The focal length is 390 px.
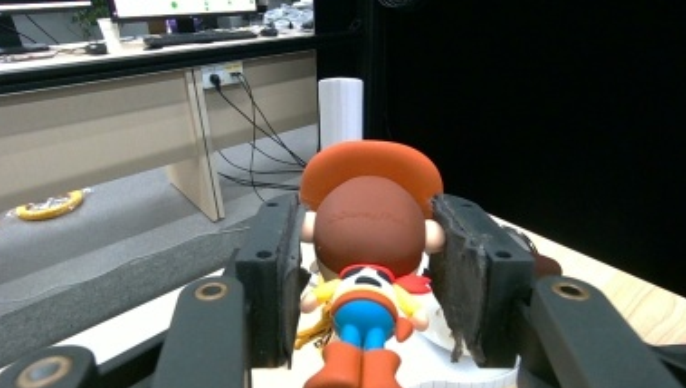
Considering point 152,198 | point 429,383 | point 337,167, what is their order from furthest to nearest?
1. point 152,198
2. point 429,383
3. point 337,167

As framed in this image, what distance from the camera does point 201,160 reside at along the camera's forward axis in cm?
163.0

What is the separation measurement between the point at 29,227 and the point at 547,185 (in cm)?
207.4

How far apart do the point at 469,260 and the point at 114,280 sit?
5.363ft

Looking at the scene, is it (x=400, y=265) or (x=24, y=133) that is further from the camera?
(x=24, y=133)

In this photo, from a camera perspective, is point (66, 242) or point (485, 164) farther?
point (66, 242)

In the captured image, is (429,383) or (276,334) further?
(429,383)

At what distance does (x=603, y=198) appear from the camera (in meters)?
0.934

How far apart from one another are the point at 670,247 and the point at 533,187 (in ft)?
1.041

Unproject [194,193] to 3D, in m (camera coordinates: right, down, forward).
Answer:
(-0.709, -0.004, 1.859)

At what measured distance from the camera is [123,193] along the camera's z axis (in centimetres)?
202.0

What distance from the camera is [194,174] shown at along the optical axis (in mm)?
1769

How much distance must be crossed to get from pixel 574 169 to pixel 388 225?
40.78 inches

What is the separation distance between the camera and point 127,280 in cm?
143.1

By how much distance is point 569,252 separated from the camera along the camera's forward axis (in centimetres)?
48.6

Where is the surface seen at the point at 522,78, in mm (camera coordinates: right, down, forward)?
(455, -292, 1007)

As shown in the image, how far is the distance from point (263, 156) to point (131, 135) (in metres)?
0.953

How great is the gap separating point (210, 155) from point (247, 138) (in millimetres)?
178

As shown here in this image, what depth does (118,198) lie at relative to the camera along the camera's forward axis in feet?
6.459

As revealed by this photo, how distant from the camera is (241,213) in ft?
6.009

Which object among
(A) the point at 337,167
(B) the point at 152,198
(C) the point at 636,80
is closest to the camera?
(A) the point at 337,167

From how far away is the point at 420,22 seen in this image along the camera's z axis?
3.932 ft

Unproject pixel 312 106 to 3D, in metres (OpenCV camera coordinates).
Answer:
(-0.148, -0.419, 1.883)
